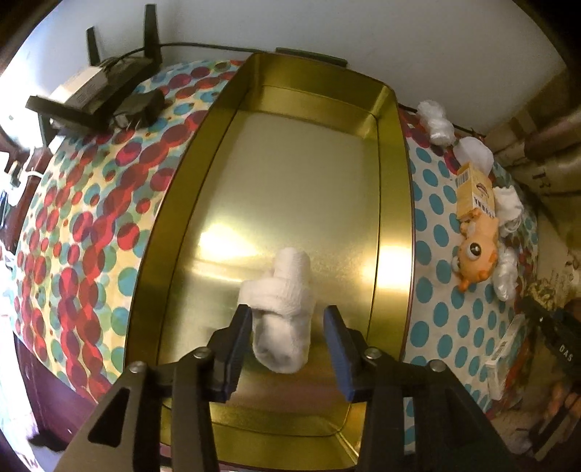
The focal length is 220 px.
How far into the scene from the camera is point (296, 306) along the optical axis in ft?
0.375

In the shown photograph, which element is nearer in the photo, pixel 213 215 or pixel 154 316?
pixel 154 316

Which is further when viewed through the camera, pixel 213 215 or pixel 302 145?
pixel 302 145

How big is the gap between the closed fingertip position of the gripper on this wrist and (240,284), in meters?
0.041

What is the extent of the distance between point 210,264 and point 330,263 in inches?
3.47

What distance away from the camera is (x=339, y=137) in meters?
0.197

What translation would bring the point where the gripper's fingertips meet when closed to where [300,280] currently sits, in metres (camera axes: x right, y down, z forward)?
(0.008, -0.018, -0.007)

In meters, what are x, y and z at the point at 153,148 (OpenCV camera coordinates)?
(-0.134, -0.102, 0.177)

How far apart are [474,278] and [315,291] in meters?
0.153

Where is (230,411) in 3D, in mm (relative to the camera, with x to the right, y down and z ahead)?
(-41, 118, 128)

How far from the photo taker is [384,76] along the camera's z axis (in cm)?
21.9

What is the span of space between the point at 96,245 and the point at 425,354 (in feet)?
1.035

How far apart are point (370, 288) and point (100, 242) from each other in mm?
237

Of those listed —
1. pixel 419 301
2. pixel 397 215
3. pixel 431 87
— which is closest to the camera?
pixel 397 215

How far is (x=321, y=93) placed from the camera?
0.668 ft

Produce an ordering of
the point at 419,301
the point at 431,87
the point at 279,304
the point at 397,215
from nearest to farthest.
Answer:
the point at 279,304 → the point at 397,215 → the point at 419,301 → the point at 431,87

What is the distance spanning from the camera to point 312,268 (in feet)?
0.530

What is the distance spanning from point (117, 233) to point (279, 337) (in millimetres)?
162

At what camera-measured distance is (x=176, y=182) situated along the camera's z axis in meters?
0.119

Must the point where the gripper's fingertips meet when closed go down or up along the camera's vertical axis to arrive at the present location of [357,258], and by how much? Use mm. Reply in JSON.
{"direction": "up", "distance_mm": 28}

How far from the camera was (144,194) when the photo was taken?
16.5cm

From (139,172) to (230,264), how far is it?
0.132m

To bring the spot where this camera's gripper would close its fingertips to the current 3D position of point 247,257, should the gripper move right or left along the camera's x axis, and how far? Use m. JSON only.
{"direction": "left", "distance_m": 0.028}

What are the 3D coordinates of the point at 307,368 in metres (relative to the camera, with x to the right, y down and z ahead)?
(0.015, 0.085, 0.143)

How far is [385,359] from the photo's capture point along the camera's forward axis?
0.071 m

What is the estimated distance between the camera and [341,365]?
0.253 feet

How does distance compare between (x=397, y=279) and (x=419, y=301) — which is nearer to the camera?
(x=397, y=279)
